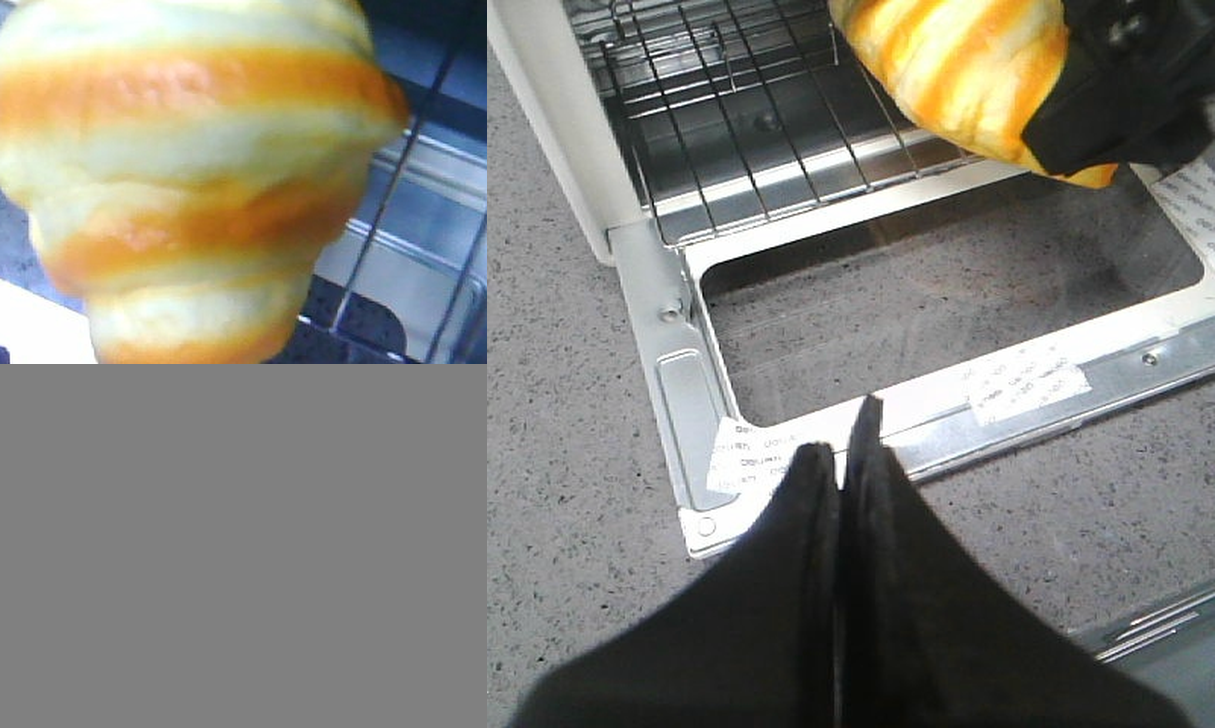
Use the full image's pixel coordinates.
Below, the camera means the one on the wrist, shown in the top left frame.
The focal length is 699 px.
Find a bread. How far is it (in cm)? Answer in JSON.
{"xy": [188, 148], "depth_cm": 11.7}
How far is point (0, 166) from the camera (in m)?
0.133
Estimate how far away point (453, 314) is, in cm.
19.6
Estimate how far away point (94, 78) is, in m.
0.119
